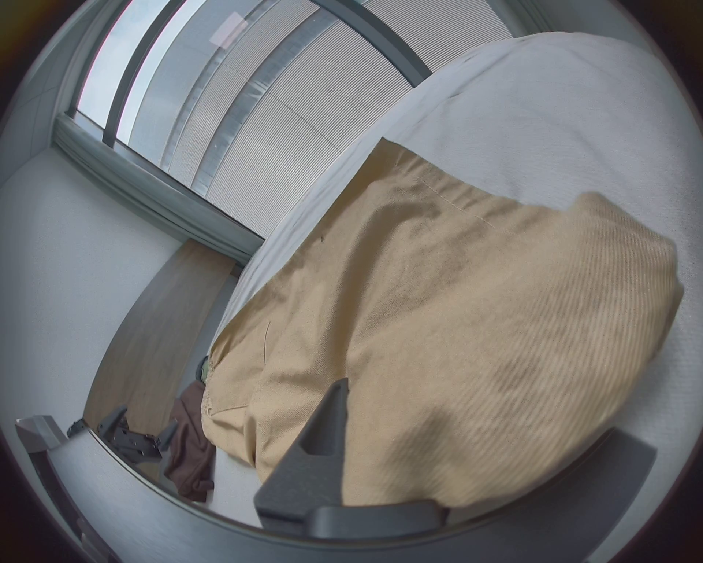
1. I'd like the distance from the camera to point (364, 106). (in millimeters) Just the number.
756
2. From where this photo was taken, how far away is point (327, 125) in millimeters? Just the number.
819
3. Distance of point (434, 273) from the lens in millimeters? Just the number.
98
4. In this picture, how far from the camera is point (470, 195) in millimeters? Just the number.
111
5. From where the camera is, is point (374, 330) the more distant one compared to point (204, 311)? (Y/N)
N
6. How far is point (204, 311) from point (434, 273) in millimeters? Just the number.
1202
